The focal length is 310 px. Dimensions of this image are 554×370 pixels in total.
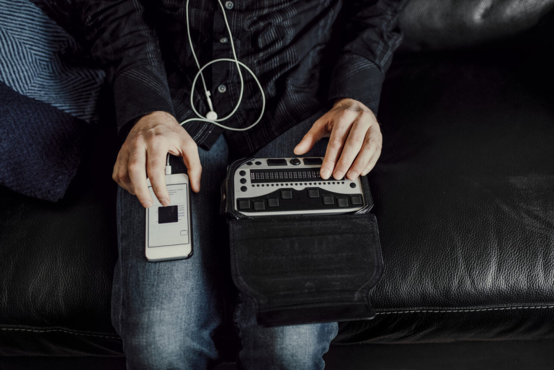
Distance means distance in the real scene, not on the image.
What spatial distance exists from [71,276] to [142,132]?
0.32 meters

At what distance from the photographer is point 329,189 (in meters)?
0.58

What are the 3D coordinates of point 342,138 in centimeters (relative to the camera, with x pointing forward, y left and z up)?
(61, -13, 9)

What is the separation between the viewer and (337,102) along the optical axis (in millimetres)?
718

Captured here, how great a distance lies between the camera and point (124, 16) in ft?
2.24

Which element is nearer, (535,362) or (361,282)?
(361,282)

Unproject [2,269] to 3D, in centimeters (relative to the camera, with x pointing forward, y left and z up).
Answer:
(61, 54, -17)

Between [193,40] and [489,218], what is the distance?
746 mm

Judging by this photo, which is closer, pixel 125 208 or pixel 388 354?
pixel 125 208

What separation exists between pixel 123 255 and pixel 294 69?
543 millimetres

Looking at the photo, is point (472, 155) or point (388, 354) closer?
point (472, 155)

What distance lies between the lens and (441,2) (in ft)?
2.78

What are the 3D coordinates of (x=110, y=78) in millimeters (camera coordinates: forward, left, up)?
(713, 379, 243)

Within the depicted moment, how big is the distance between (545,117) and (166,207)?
90cm

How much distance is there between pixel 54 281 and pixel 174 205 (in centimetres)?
29

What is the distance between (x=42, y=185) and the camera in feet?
2.09

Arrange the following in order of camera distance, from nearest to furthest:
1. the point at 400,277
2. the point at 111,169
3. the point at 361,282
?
the point at 361,282 < the point at 400,277 < the point at 111,169

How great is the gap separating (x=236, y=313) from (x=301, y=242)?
0.64ft

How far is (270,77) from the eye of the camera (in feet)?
2.41

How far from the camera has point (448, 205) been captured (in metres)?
0.66

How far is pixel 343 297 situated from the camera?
505mm

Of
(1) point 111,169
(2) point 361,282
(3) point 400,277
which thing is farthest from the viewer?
(1) point 111,169

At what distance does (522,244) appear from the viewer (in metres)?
0.62
